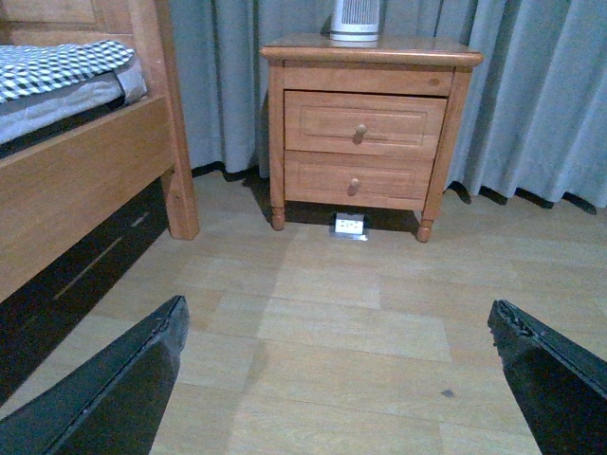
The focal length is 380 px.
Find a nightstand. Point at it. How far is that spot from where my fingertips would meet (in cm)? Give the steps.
Where the fingertips would meet: at (336, 312), depth ≈ 10.2 cm
Nightstand: at (365, 118), depth ≈ 87.7 cm
Forward = object depth − fingertip depth = 87.7 − 10.2 = 77.5 cm
Right of the fingertips ≈ 13.6 cm
Down from the fingertips ≈ -28.8 cm
Straight-line distance = √(forward² + right² + down²) = √(77.5² + 13.6² + (-28.8)²) = 83.8 cm
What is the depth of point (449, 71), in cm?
80.8
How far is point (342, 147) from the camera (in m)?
0.92
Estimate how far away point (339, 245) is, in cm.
104.8
